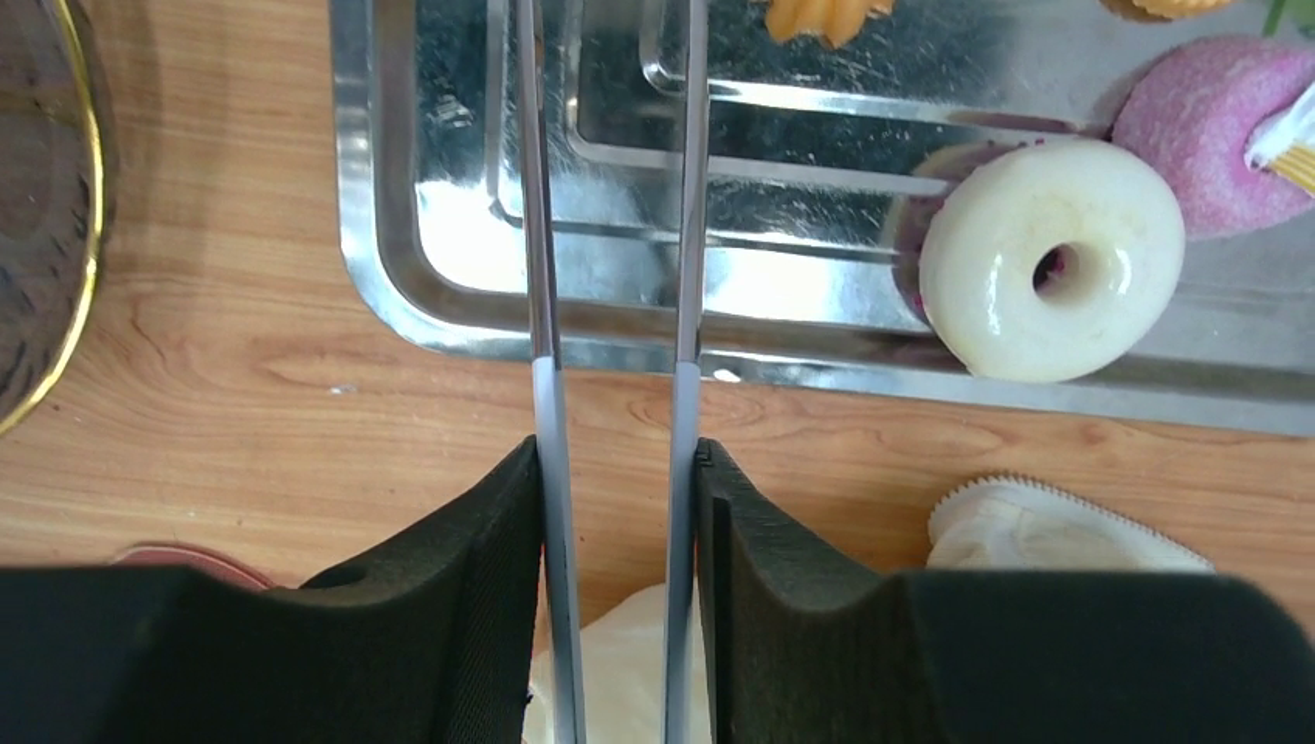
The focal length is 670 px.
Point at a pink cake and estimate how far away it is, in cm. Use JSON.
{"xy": [1225, 78], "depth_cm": 17.0}
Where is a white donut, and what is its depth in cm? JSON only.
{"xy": [1066, 197], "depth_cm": 17.3}
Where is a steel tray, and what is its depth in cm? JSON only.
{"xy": [852, 127], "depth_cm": 19.9}
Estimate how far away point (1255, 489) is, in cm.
23.6
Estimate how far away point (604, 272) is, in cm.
21.3
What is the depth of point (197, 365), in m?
0.225
